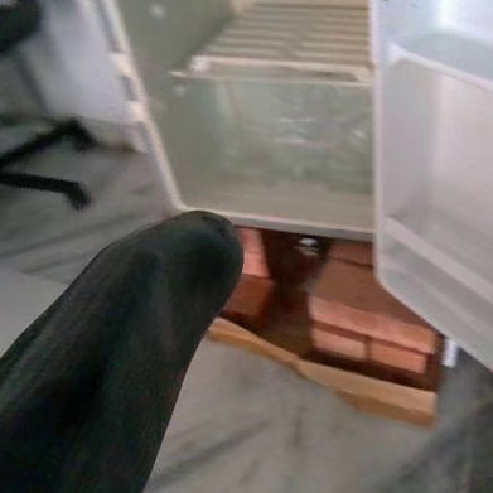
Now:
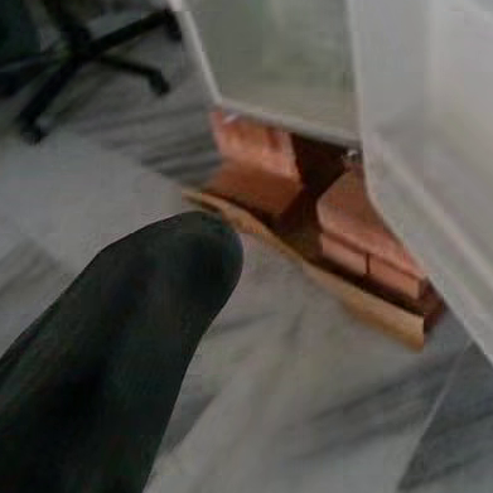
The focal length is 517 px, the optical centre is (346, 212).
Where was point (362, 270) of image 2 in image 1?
[361, 355]
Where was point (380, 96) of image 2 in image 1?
[395, 184]
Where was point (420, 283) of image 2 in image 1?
[426, 356]
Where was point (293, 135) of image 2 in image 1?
[262, 232]
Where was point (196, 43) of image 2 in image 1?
[158, 151]
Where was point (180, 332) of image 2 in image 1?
on the gripper
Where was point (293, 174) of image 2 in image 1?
[264, 272]
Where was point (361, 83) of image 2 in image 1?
[380, 174]
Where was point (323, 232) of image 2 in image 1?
[316, 324]
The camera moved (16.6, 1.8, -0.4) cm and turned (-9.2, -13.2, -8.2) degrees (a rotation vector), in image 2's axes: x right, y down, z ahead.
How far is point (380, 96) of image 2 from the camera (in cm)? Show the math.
In image 1: (395, 184)
Lens distortion: small
With the camera's turn undone = (395, 184) rotated by (9.2, 13.2, 8.2) degrees = (533, 112)
Shift in x = 533 - 380 = 153 px
Pixels from centre = 533 - 346 = 187 px
Depth = (focal length * move right - pixels from centre * move ahead) / shift = (517 * 16.6 - 187 * (-0.4)) / 153 = (8582.2 - (-74.8)) / 153 = 8657 / 153 = 56.6 cm
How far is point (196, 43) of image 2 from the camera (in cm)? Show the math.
In image 1: (158, 151)
Lens distortion: small
With the camera's turn undone = (158, 151) rotated by (9.2, 13.2, 8.2) degrees = (296, 52)
Shift in x = 296 - 196 = 100 px
Pixels from centre = 296 - 346 = -50 px
Depth = (focal length * move right - pixels from centre * move ahead) / shift = (517 * 16.6 - (-50) * (-0.4)) / 100 = (8582.2 - 20) / 100 = 8562.2 / 100 = 85.6 cm
